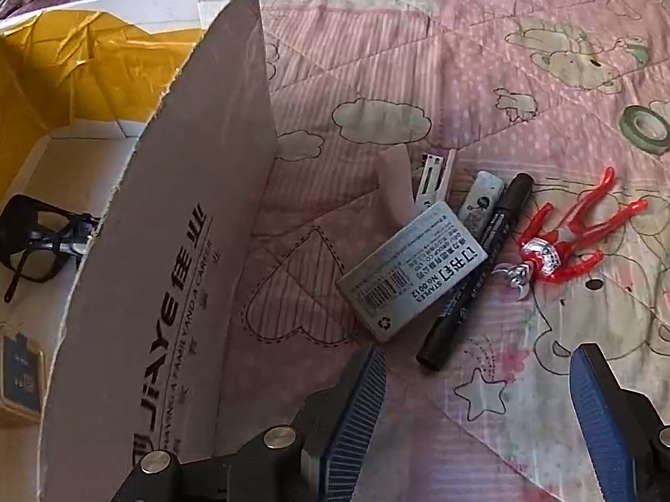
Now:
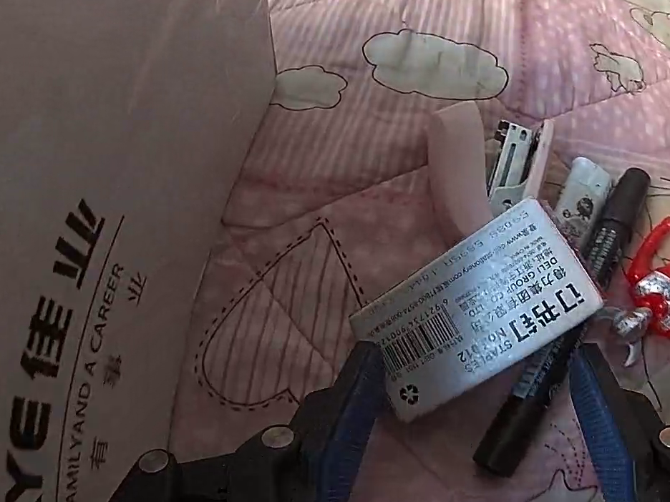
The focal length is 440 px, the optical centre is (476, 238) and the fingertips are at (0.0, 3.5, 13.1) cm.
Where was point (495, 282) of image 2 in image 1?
[427, 250]
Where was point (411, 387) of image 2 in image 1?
[385, 318]
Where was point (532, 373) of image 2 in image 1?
[449, 302]
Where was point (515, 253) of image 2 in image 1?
[436, 232]
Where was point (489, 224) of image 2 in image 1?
[417, 218]
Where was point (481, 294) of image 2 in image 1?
[420, 258]
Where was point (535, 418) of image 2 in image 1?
[452, 330]
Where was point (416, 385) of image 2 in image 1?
[388, 316]
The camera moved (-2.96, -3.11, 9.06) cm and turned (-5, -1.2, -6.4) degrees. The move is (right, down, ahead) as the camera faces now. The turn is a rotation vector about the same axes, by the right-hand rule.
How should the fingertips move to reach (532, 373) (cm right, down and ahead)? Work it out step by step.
Same point in image 1: (449, 302)
Lens distortion: small
With the camera's turn undone = (449, 302) rotated by (5, 1.2, 6.4) degrees = (454, 260)
Parallax in y = 260 - 373 = -113 px
Pixels from centre = 260 - 238 = 22 px
Depth = (focal length * move down - pixels from centre * move ahead) / parallax = (440 * (-3.11) - 22 * 9.06) / (-113) = (-1368.4 - 199.32) / (-113) = -1567.72 / (-113) = 13.9 cm
Right of the camera ~ 1.9 cm
Down from the camera ~ 4.4 cm
Offset = (right, down, depth) - fingertips = (1.9, 4.4, 13.9) - (0.0, 3.5, 13.1) = (1.9, 0.9, 0.8) cm
Is that point where the fingertips would close? maybe
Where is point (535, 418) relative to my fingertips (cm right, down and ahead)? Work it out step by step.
Same point in image 1: (452, 330)
Lens distortion: too large to triangulate
Depth by eye ~ 12.9 cm
Right of the camera ~ 1.9 cm
Down from the camera ~ 5.6 cm
Offset = (right, down, depth) - fingertips = (1.9, 5.6, 12.9) - (0.0, 3.5, 13.1) = (1.9, 2.1, -0.2) cm
Is that point where the fingertips would close? no
